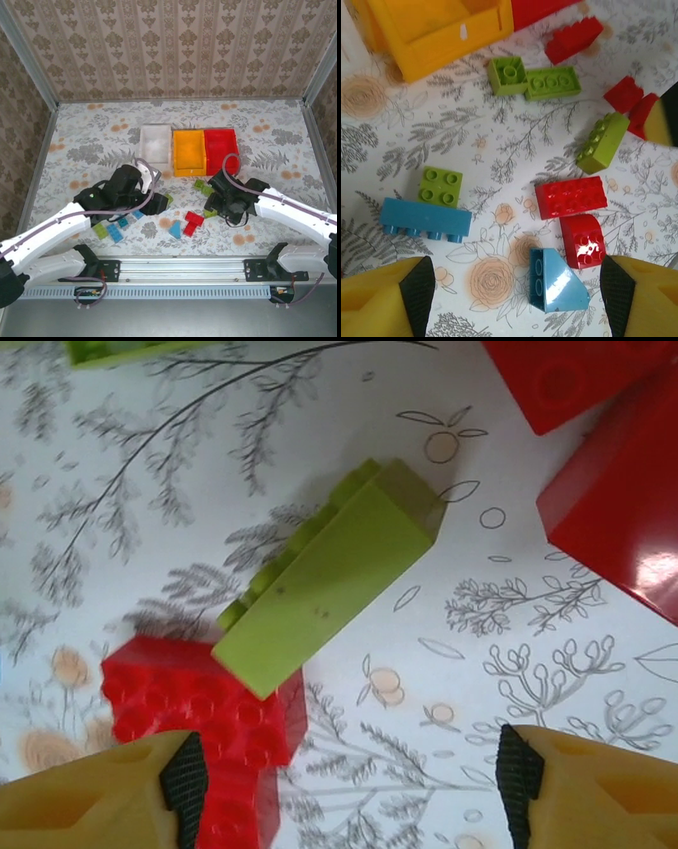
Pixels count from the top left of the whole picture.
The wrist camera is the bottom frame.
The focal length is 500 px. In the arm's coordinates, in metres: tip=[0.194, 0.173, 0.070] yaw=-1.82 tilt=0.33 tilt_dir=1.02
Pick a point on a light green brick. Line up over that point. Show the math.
Light green brick: at (323, 581)
Where the gripper would land: (409, 619)
Error right in the picture ≈ -0.014 m
Error up in the picture ≈ 0.023 m
Picture right, in the arm's axes = (cos(yaw), sin(yaw)) = (cos(-1.82), sin(-1.82)) = (-0.247, -0.969)
Picture up, in the arm's axes = (-sin(yaw), cos(yaw)) = (0.969, -0.247)
Move = error right × picture right + error up × picture up = -0.014 × (-0.247, -0.969) + 0.023 × (0.969, -0.247) = (0.026, 0.008) m
Target = tip + move = (0.194, 0.173) + (0.026, 0.008) = (0.220, 0.181) m
Distance to move = √(0.026² + 0.008²) = 0.027 m
Lined up already (within 0.02 m)? 0.027 ≥ 0.02, so no
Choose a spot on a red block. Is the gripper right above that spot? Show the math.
Red block: at (208, 714)
Where the gripper would land: (409, 619)
Error right in the picture ≈ -0.057 m
Error up in the picture ≈ -0.030 m
Picture right, in the arm's axes = (cos(yaw), sin(yaw)) = (cos(-1.82), sin(-1.82)) = (-0.247, -0.969)
Picture up, in the arm's axes = (-sin(yaw), cos(yaw)) = (0.969, -0.247)
Move = error right × picture right + error up × picture up = -0.057 × (-0.247, -0.969) + (-0.030) × (0.969, -0.247) = (-0.015, 0.063) m
Target = tip + move = (0.194, 0.173) + (-0.015, 0.063) = (0.179, 0.236) m
Distance to move = √((-0.015)² + 0.063²) = 0.065 m
Lined up (within 0.02 m)? 0.065 ≥ 0.02, so no
